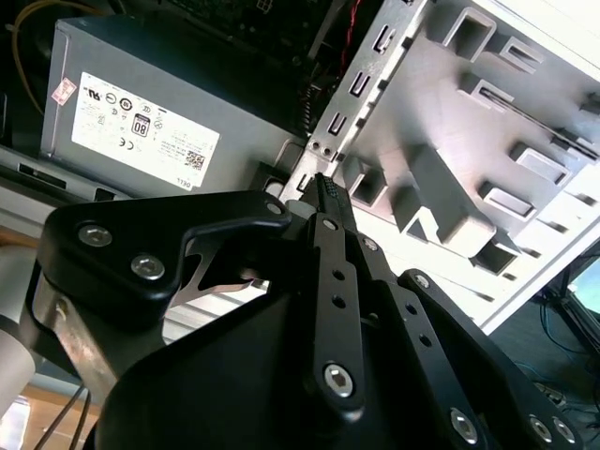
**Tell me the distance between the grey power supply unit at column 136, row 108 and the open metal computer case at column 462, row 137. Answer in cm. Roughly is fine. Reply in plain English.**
The distance is about 29 cm.

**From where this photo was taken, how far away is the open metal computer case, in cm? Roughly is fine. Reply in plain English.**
Its depth is about 36 cm.

